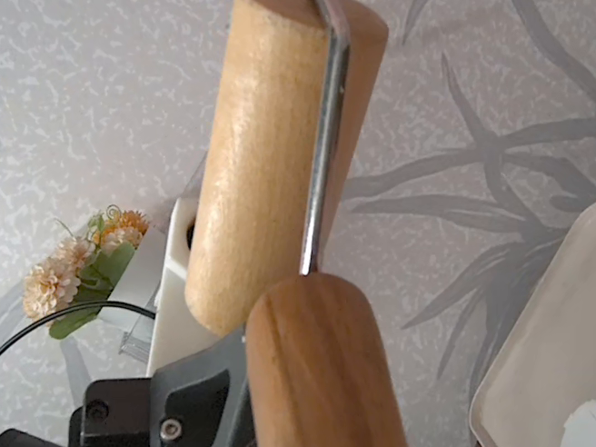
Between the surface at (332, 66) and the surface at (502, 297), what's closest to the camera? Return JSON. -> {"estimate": "surface at (332, 66)"}
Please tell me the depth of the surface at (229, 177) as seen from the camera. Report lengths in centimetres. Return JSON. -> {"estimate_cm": 16.7}
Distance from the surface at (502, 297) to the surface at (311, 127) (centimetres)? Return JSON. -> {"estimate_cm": 62.3}
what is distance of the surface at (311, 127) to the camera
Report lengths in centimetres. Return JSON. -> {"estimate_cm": 15.5}
